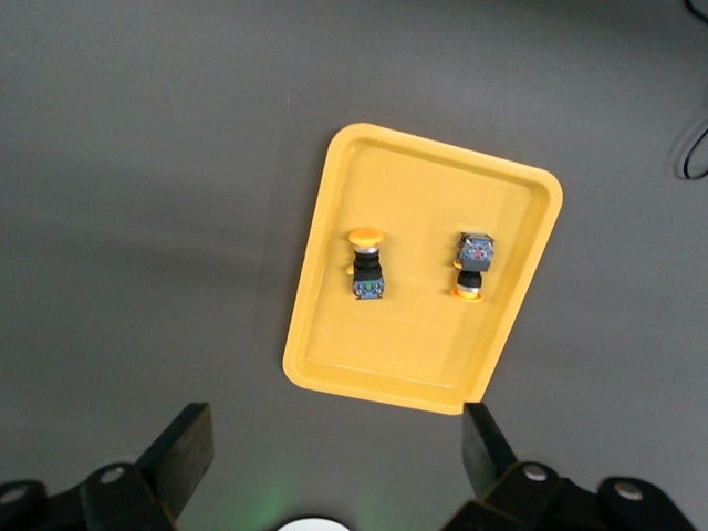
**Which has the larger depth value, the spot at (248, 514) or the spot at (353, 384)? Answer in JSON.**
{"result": "spot at (248, 514)"}

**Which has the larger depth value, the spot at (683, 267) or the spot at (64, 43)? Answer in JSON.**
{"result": "spot at (683, 267)"}

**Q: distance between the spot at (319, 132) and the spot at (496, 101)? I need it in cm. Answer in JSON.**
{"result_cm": 19.4}

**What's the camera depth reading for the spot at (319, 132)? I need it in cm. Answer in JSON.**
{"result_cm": 46.6}

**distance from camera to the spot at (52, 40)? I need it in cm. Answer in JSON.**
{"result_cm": 42.9}

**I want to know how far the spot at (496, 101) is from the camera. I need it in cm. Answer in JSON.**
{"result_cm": 46.0}

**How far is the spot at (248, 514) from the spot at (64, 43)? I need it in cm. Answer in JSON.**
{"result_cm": 66.8}

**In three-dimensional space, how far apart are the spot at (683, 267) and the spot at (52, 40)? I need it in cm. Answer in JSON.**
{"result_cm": 76.2}

